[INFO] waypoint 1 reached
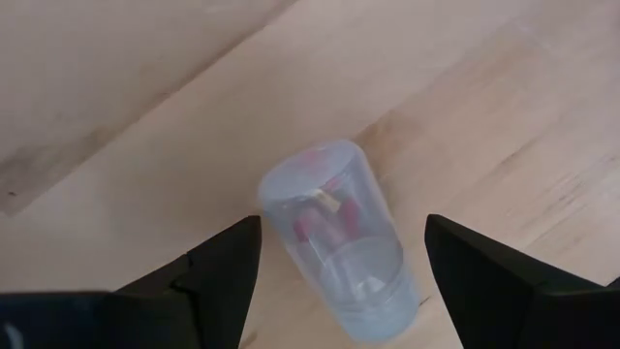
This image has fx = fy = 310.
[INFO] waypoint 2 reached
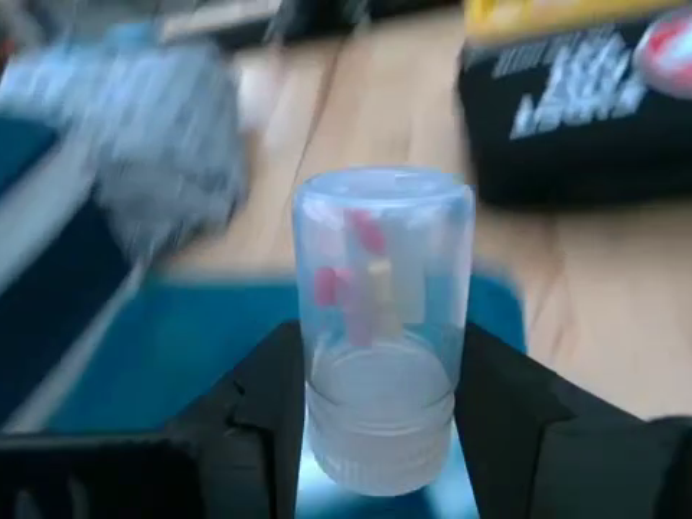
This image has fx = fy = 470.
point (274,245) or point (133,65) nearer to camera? Point (274,245)
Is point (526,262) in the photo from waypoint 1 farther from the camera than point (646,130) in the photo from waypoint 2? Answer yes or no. No
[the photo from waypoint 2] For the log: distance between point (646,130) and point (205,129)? 28.9 centimetres
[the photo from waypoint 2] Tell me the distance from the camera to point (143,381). 23.5 centimetres
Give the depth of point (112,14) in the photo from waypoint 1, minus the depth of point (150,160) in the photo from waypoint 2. -23.9 centimetres
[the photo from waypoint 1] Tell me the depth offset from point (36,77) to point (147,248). 2.0 centimetres
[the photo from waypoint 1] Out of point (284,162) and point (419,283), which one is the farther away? Point (419,283)
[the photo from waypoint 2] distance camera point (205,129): 35.9 centimetres
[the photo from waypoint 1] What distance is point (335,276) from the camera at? 10.1 centimetres
